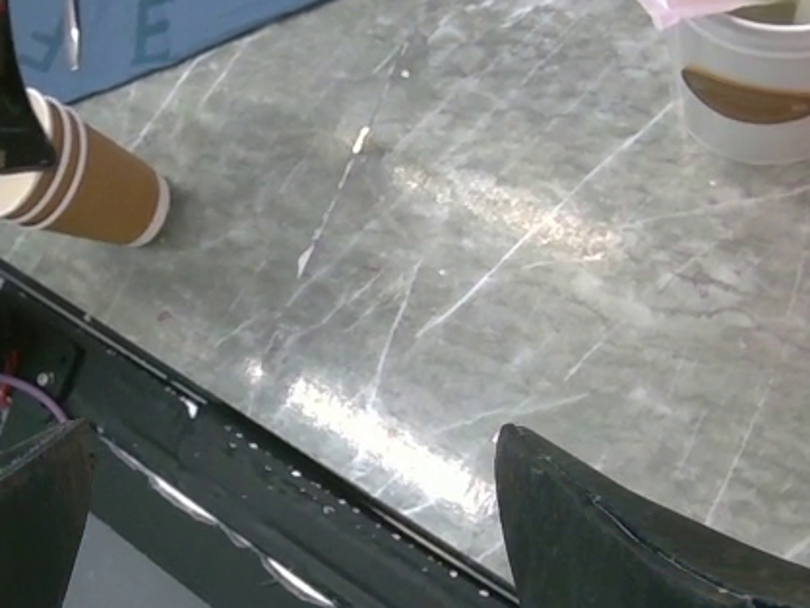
To center on the cup near (x=778, y=91), the arm must translate right.
In the pointing direction, the distance still to close between the jaws and the cup near (x=778, y=91) is 20.2 cm.
